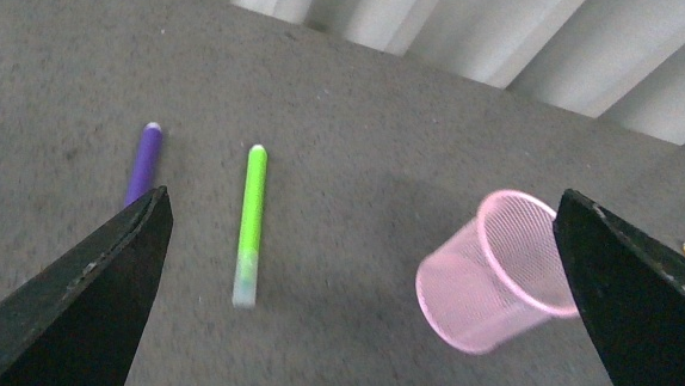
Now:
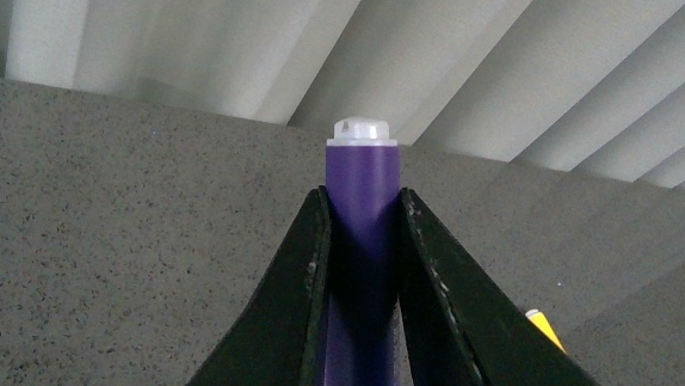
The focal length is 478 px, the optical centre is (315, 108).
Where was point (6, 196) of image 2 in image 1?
[373, 108]
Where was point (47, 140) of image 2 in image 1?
[382, 80]
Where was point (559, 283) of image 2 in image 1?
out of view
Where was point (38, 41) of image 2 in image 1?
[379, 21]
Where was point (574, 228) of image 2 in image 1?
out of view
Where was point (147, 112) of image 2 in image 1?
[427, 70]
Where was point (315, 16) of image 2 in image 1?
[554, 14]
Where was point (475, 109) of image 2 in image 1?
[662, 93]
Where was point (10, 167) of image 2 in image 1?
[370, 93]
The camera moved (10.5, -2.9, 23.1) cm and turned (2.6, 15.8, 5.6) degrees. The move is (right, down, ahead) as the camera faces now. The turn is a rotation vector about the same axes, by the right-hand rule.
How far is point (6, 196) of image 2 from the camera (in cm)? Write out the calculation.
In image 1: (373, 108)
Lens distortion: small
With the camera's turn undone = (373, 108) rotated by (-2.6, -15.8, -5.6) degrees = (241, 131)
Parallax in x = 241 - 6 = 235 px
Pixels from centre = 241 - 315 = -74 px
Depth = (focal length · move right - pixels from centre · move ahead) / parallax = (478 · 10.5 - (-74) · 23.1) / 235 = (5019 - (-1709.4)) / 235 = 6728.4 / 235 = 28.6 cm
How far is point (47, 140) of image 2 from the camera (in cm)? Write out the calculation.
In image 1: (382, 80)
Lens distortion: small
With the camera's turn undone = (382, 80) rotated by (-2.6, -15.8, -5.6) degrees = (248, 102)
Parallax in x = 248 - 47 = 201 px
Pixels from centre = 248 - 315 = -67 px
Depth = (focal length · move right - pixels from centre · move ahead) / parallax = (478 · 10.5 - (-67) · 23.1) / 201 = (5019 - (-1547.7)) / 201 = 6566.7 / 201 = 32.7 cm
